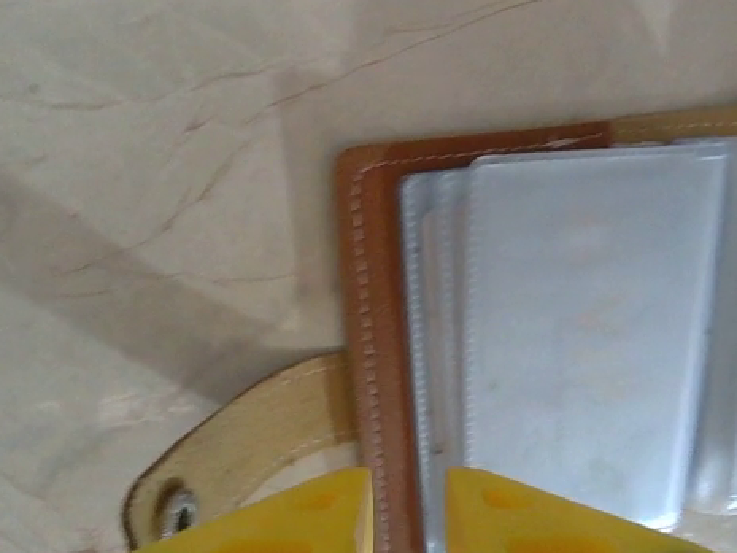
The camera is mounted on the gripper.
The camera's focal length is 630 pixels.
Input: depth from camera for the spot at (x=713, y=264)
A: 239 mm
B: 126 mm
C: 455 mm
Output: B
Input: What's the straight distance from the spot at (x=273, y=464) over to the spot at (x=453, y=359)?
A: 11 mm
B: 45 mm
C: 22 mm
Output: B
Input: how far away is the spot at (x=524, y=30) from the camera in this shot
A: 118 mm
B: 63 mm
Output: A
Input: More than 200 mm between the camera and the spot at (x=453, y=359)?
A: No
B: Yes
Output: A
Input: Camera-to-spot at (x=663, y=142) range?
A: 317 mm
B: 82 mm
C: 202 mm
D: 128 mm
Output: D
